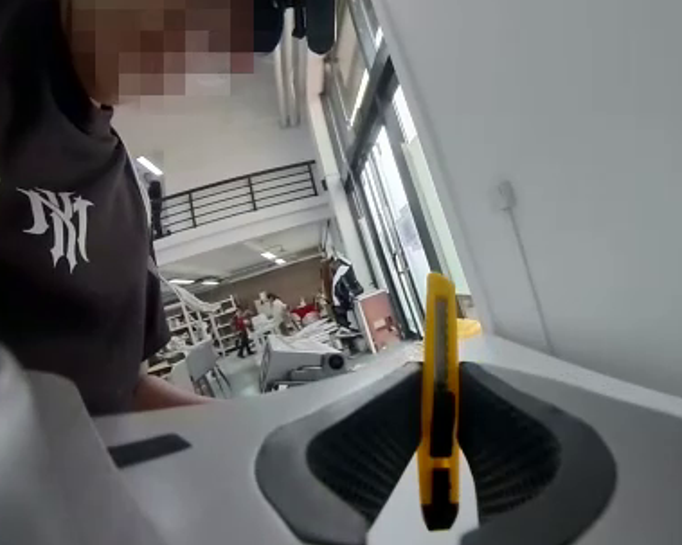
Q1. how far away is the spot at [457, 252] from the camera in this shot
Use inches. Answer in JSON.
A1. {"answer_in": 41.1}

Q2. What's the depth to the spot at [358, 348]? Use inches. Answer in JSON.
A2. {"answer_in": 168.0}

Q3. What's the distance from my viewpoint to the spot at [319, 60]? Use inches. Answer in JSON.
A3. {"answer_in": 150.6}

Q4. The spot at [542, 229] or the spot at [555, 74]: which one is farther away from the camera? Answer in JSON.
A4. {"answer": "spot at [542, 229]"}

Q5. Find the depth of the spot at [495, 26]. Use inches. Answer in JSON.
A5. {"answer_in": 18.7}

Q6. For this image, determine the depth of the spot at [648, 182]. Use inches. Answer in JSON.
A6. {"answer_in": 10.5}

